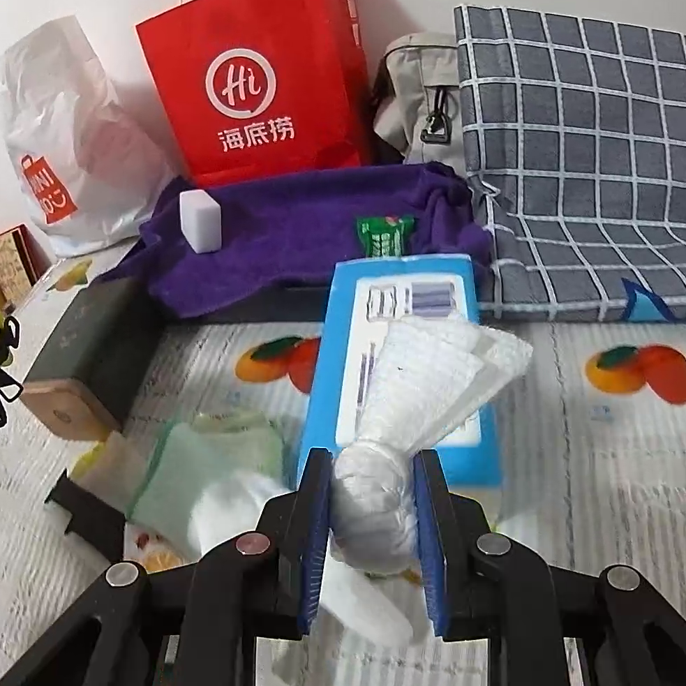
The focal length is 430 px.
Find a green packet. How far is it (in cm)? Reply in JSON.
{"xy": [382, 235], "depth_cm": 39.0}
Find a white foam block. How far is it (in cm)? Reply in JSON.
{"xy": [199, 213], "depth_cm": 39.9}
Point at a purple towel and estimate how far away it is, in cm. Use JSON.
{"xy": [288, 229], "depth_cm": 43.3}
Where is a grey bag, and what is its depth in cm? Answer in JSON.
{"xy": [416, 77], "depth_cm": 38.2}
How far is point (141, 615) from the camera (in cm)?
5.5
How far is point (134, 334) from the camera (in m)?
0.306
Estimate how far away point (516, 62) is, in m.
0.302
